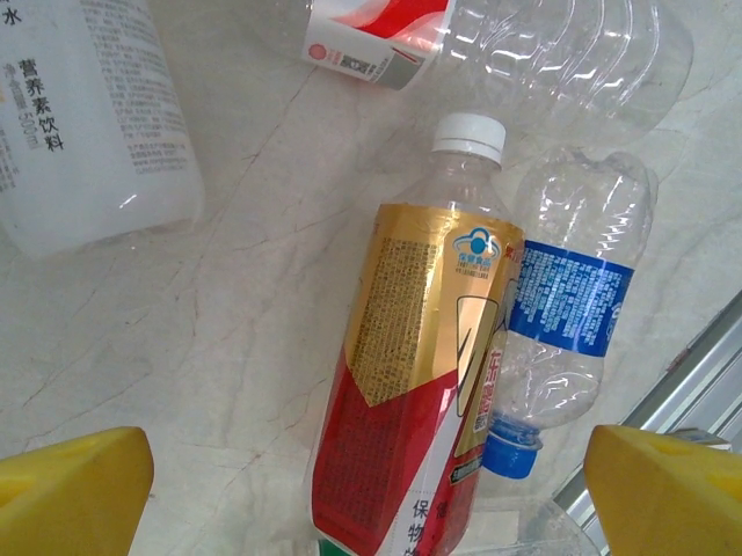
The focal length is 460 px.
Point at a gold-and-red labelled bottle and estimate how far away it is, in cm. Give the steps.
Position in the image: (426, 394)
Endpoints: (351, 318), (487, 351)
Apparent size = sqrt((487 - 351)^2 + (351 - 318)^2) = 140 px
Real size: about 5.5 cm
Distance from the camera = focal length * real size / apparent size = 460 * 5.5 / 140 = 18.1 cm
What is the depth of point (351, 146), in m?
0.220
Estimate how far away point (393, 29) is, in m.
0.163
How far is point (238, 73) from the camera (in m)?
0.206
